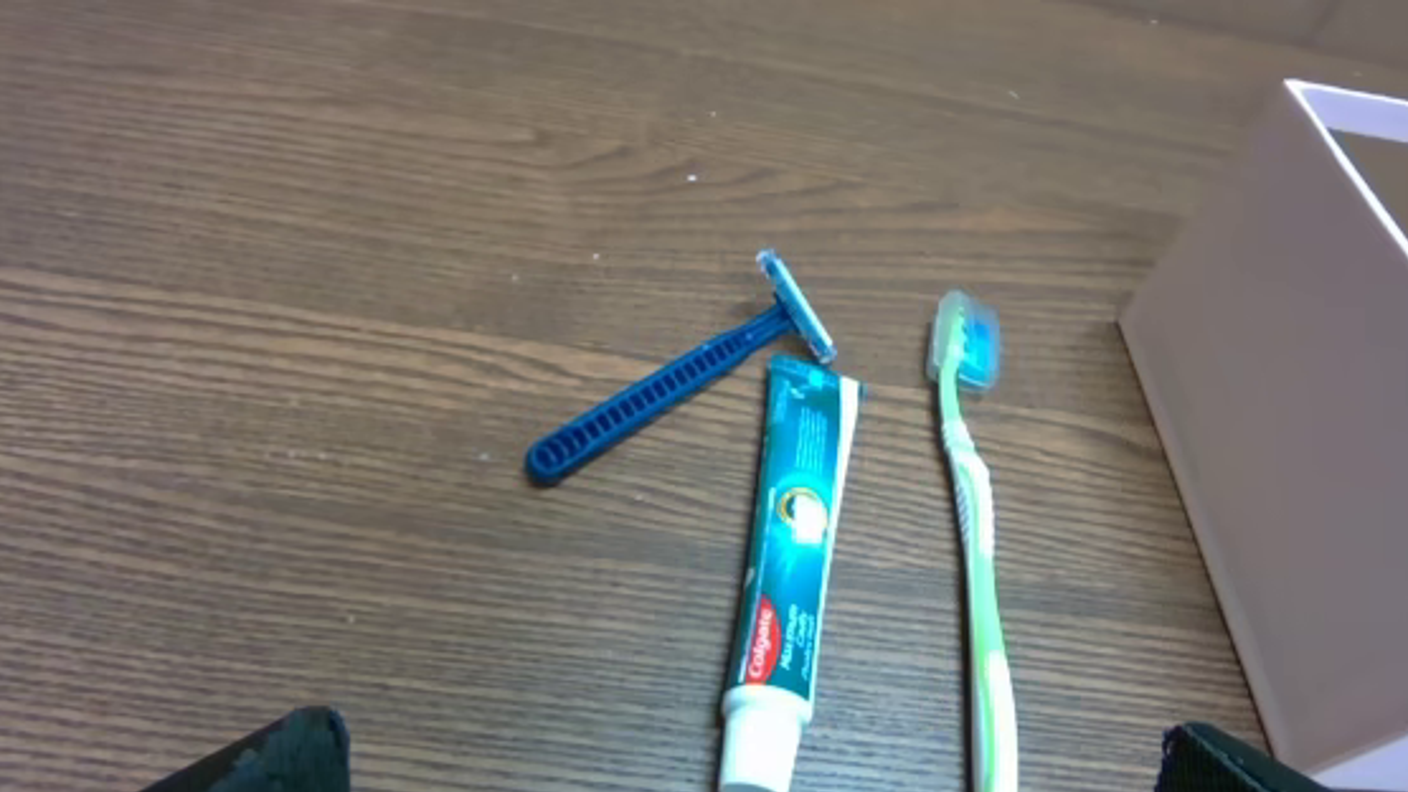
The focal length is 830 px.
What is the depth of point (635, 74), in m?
0.387
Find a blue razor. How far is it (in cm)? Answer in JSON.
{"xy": [635, 407], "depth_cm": 25.7}
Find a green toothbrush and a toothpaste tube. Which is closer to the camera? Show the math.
Green toothbrush: at (962, 366), depth ≈ 29.6 cm
Toothpaste tube: at (810, 392), depth ≈ 26.6 cm
Depths: 26.6 < 29.6
Closer to the camera: toothpaste tube
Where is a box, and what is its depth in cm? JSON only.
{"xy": [1345, 316], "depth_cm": 22.2}
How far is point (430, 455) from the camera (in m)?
0.242
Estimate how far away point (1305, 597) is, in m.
0.223
